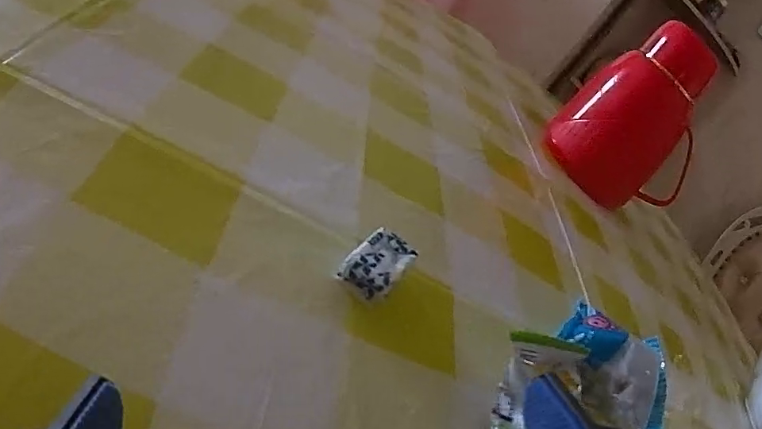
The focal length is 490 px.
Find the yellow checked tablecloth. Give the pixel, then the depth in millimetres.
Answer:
136,214, 171mm
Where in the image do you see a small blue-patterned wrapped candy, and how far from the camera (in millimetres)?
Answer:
375,267, 199mm
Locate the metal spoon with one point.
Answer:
No metal spoon visible
